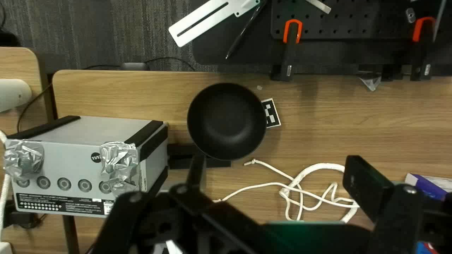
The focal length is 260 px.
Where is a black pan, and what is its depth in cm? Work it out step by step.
Pixel: (226, 121)
Edges: (187, 121), (266, 121)
Size in pixels = 266 − 187 = 79 px
Physical size ≈ 17.4 cm
Depth = focal length × physical size ÷ size in pixels = 260 × 17.4 ÷ 79 = 57.3 cm
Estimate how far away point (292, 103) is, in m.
0.614
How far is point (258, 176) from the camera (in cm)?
66.7
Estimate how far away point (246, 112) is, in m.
0.610
